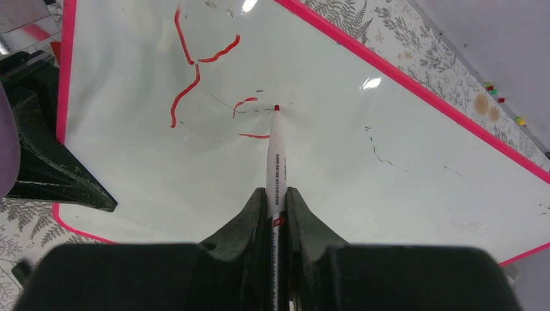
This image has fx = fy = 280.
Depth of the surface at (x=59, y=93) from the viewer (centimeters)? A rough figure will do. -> 18 cm
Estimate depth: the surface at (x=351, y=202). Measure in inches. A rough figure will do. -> 9 in
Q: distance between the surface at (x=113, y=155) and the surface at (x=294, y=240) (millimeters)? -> 188 mm
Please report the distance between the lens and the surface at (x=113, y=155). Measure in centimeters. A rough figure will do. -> 21 cm
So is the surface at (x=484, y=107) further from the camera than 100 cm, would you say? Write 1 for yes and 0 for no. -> 0
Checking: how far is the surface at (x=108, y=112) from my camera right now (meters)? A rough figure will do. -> 0.19 m
